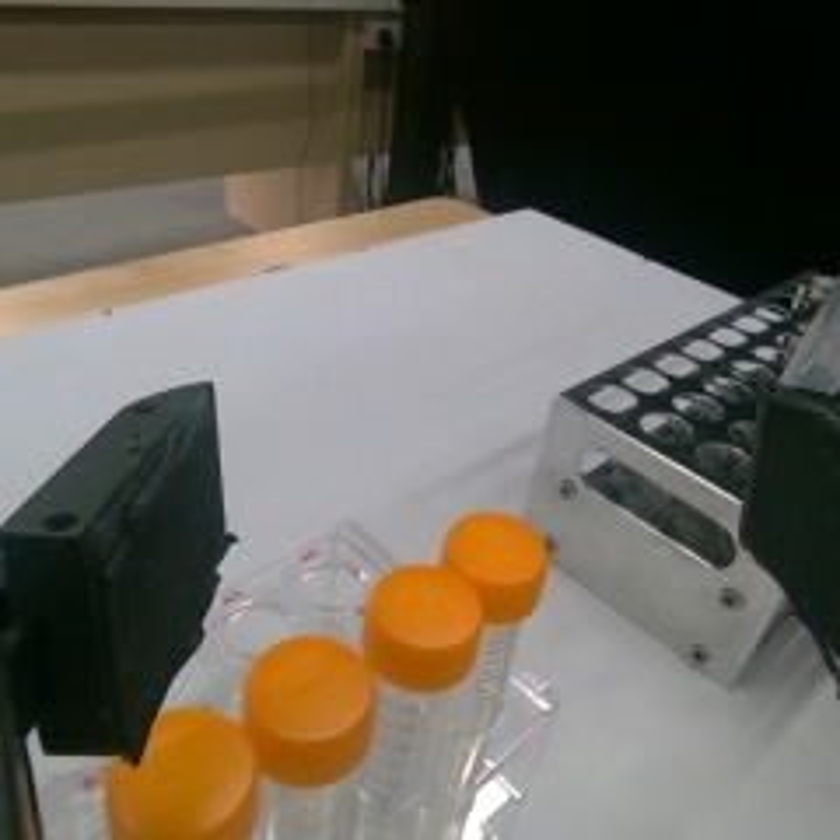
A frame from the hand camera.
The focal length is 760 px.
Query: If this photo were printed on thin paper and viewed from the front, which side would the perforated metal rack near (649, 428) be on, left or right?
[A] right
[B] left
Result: A
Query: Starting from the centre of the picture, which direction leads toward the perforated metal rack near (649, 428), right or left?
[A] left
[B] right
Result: B
